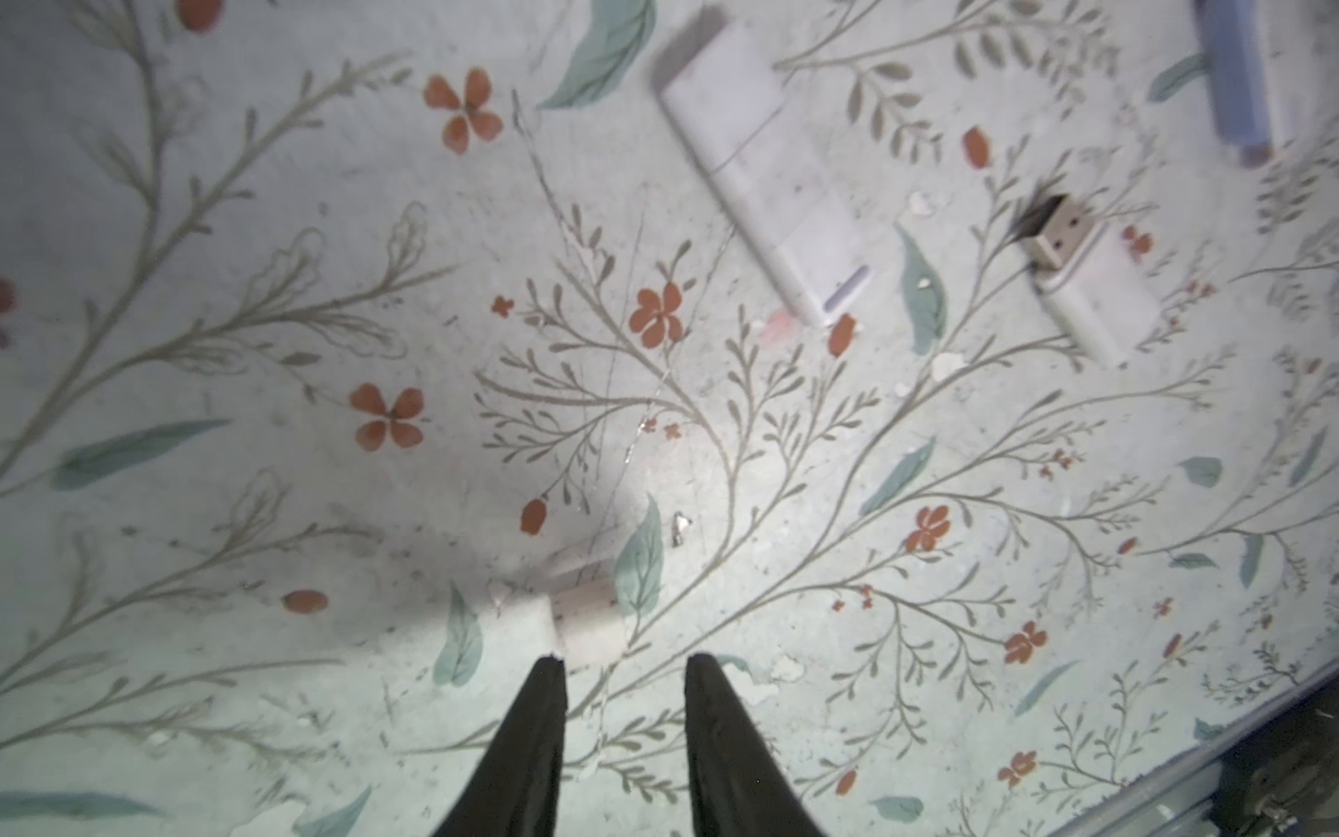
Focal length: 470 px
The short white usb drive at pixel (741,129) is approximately 0.02 m in width.
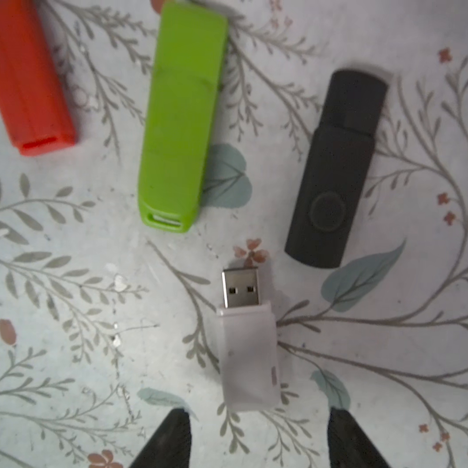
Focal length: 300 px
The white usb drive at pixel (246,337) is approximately 0.02 m in width.
